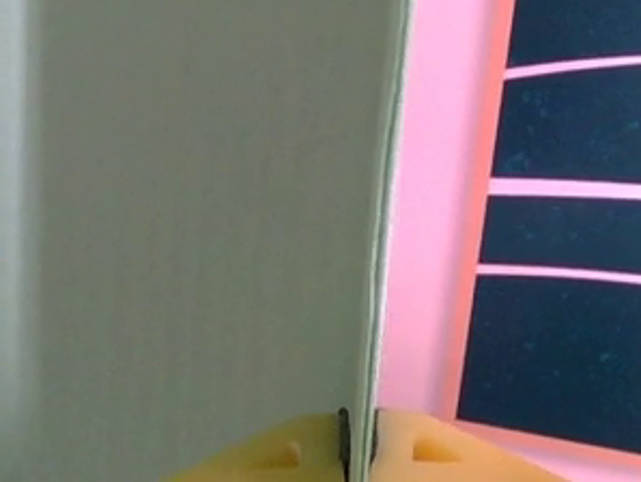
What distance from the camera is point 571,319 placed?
548 mm

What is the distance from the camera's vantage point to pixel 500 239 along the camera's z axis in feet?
1.779

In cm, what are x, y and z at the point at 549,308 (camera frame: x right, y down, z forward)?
(14.7, 4.2, 54.9)

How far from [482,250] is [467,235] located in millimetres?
14

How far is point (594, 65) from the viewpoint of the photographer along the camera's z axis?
49.9cm

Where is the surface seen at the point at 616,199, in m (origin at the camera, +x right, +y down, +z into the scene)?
(0.182, -0.026, 0.519)

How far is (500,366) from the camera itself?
56.7 centimetres

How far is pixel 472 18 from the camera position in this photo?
0.505 meters

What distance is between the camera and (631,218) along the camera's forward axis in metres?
0.521

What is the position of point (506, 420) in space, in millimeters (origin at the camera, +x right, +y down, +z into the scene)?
(124, 118, 578)

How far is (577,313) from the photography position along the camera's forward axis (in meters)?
0.546

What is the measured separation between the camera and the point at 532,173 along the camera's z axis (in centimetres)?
52.5

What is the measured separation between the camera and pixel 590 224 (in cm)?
52.7
